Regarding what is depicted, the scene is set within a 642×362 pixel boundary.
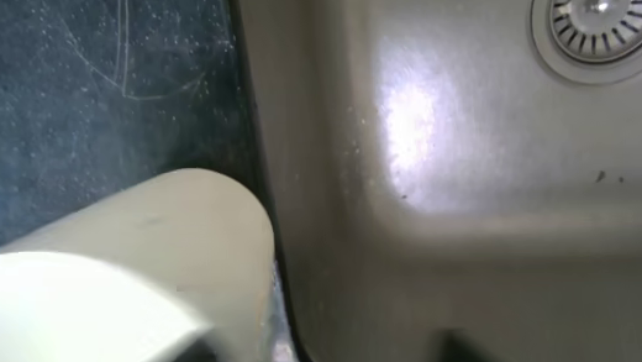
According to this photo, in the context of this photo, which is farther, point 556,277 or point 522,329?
point 556,277

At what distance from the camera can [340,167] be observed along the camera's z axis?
313 mm

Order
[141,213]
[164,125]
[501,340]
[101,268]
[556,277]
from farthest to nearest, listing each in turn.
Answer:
[556,277] > [501,340] > [164,125] > [141,213] > [101,268]

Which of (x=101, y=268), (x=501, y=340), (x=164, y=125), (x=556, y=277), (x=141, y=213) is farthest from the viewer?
(x=556, y=277)

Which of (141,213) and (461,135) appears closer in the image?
(141,213)

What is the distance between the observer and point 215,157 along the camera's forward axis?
6.07 inches

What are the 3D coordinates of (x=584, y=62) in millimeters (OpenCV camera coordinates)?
(197, -89, 299)

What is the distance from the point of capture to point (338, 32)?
11.41 inches

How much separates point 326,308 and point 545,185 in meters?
0.214

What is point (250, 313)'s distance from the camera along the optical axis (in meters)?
0.106

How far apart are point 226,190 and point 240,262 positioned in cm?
3.6

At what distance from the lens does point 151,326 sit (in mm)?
80

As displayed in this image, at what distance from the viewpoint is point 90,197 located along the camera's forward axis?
0.167m

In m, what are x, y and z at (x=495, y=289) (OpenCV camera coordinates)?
(0.135, 0.084, 0.304)

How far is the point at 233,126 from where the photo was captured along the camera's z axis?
0.149m

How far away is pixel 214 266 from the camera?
0.334 ft

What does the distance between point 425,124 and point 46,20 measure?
0.821 feet

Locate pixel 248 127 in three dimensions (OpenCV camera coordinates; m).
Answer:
(-0.026, -0.019, 0.149)

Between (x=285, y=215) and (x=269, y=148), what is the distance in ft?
0.103

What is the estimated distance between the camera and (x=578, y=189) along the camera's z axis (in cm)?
32.0

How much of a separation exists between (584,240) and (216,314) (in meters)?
0.332

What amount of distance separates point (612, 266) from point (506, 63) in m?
0.178

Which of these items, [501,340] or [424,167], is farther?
[424,167]
